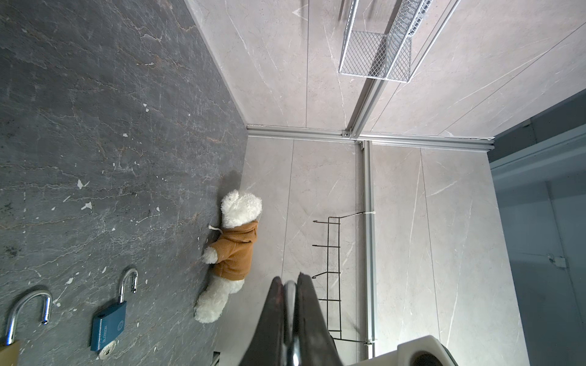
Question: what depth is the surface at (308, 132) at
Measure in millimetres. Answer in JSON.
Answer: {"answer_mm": 829}

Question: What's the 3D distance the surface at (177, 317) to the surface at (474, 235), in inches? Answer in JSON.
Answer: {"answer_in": 36.0}

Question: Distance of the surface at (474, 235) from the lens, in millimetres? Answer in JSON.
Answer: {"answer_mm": 710}

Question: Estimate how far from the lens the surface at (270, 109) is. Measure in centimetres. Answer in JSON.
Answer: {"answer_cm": 71.9}

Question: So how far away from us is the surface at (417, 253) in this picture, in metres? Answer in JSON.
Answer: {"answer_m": 0.701}

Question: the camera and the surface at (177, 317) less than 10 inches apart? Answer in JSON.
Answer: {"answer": false}

